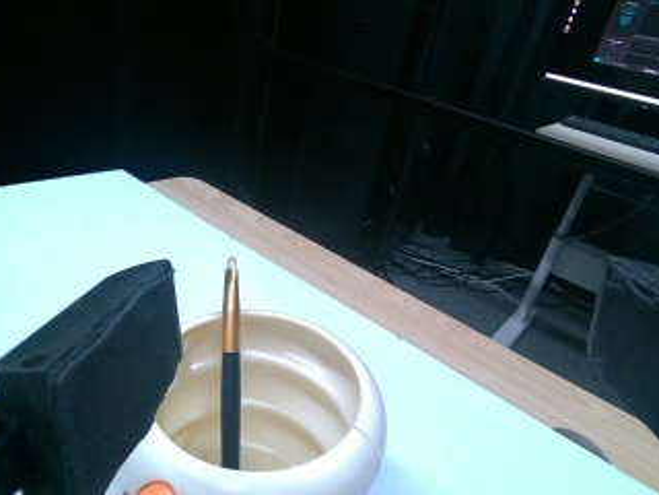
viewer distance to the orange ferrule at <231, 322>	19 centimetres
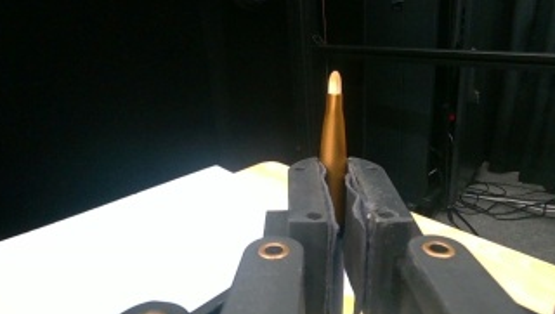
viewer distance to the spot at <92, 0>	100 centimetres
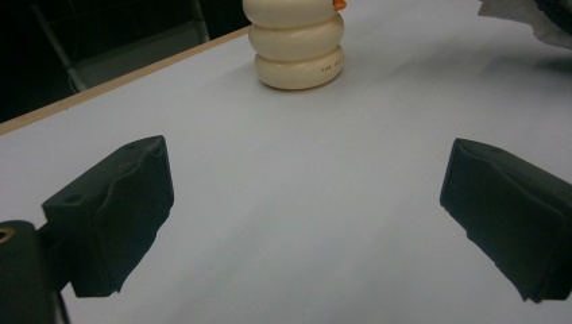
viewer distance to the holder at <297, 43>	28 centimetres
